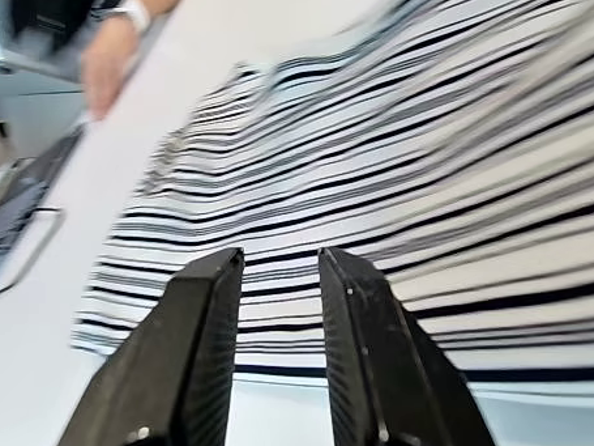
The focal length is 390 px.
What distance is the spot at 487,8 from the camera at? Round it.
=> 21 cm.
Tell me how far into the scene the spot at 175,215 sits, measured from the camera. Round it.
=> 31 cm.
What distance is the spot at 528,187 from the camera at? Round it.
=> 14 cm.
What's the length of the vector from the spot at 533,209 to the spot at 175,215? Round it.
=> 25 cm.
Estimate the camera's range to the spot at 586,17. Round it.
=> 16 cm.
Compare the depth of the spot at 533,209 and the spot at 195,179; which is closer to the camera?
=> The spot at 533,209.
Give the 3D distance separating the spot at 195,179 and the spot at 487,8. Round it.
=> 23 cm.
